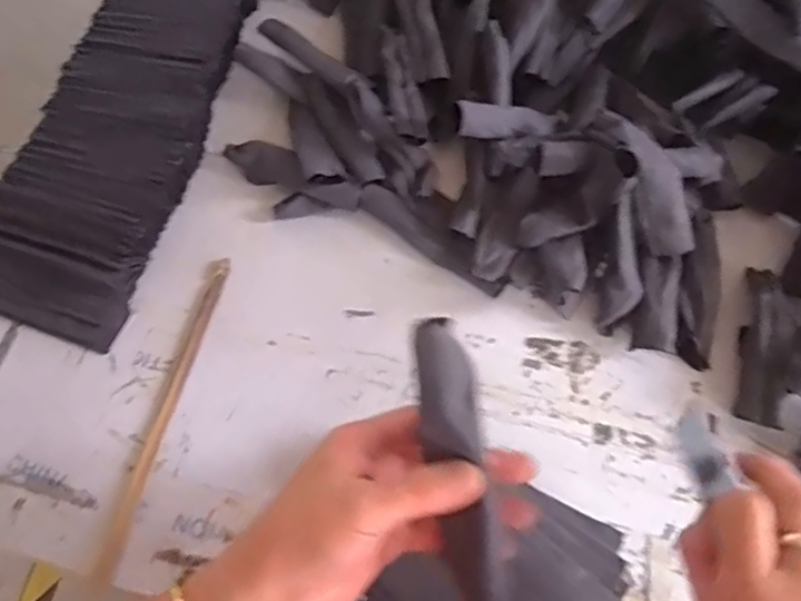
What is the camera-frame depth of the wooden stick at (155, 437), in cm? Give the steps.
Edge pixels: (222, 259), (97, 585)
True span parallel to the image plane ≈ 28.2 cm
Apparent span = √((222 − 97)² + (585 − 259)²) = 349 px
Focal length ≈ 690 px
Distance = focal length × true span / apparent span = 690 × 28.2 / 349 = 55.8 cm
